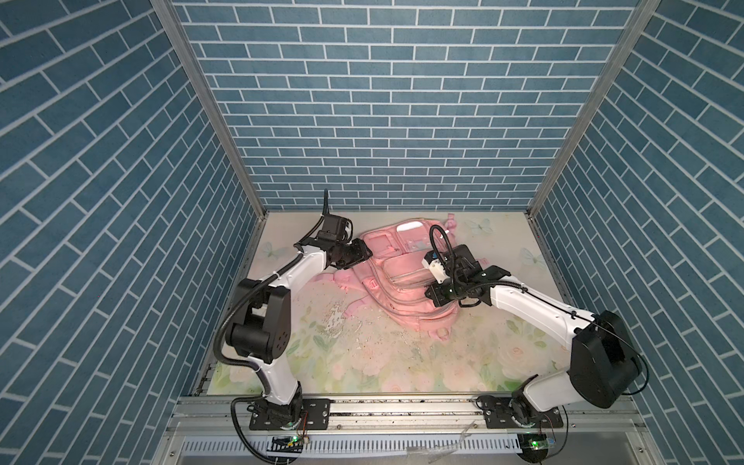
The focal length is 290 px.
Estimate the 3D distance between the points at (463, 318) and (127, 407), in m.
0.88
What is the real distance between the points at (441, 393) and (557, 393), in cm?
32.2
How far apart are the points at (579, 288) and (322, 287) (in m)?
0.89
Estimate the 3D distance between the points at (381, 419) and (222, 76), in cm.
107.3
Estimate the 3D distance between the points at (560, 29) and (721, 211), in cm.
57.8
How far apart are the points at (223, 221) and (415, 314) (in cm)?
72.5
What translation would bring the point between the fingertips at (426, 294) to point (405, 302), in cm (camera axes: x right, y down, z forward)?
-6.2, 2.4, 0.3
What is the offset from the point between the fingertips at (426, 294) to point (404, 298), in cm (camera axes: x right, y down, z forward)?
-6.7, 1.5, 0.6
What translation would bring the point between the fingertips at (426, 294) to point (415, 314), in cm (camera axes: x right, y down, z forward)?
-3.1, 6.2, 0.2
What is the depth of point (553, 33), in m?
0.77
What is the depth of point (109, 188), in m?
0.58
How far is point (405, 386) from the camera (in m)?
0.80
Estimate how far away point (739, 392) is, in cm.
54.1
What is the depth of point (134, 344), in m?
0.64
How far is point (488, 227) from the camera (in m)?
1.19
